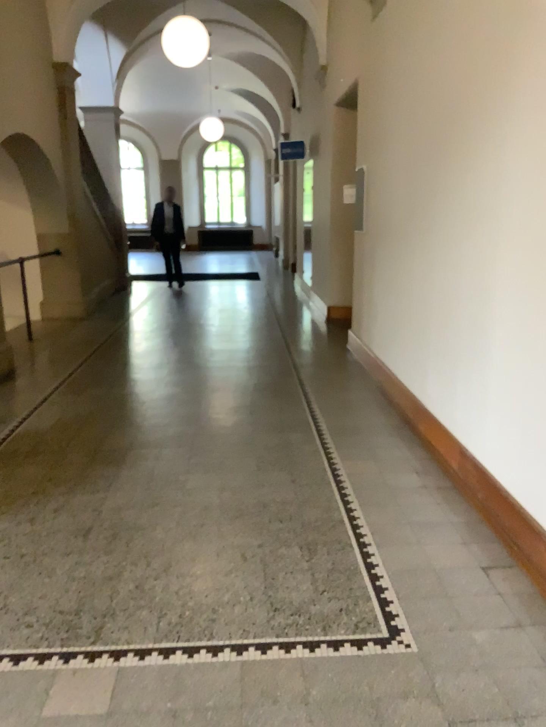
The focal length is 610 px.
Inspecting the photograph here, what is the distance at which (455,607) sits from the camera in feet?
7.41

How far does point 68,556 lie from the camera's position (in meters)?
2.62

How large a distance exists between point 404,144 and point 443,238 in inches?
42.6

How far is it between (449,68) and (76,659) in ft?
10.5

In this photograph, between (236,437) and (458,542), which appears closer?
(458,542)

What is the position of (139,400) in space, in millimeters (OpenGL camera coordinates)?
(-1032, -350, -4770)

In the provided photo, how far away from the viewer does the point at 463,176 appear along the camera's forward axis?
3.04 metres

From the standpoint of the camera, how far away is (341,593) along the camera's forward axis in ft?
7.73

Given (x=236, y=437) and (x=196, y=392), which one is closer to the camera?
(x=236, y=437)

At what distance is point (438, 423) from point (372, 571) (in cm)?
129

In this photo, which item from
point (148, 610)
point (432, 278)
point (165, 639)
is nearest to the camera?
point (165, 639)

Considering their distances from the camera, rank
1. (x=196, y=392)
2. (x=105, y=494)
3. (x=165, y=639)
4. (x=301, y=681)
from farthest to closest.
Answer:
(x=196, y=392) → (x=105, y=494) → (x=165, y=639) → (x=301, y=681)

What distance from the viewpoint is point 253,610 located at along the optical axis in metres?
2.26

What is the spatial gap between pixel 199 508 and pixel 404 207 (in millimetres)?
2424

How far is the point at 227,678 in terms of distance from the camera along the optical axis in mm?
1937

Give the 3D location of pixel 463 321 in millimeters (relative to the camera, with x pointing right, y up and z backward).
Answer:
(956, 173, -3055)

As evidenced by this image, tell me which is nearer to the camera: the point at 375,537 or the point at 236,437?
the point at 375,537

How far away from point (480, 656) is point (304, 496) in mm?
1277

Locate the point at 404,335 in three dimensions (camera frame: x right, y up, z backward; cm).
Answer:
(91, 14, -420)

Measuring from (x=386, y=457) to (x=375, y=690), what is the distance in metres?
1.84

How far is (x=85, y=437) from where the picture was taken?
13.1ft

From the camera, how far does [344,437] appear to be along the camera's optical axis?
13.0 feet

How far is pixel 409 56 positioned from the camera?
12.8ft
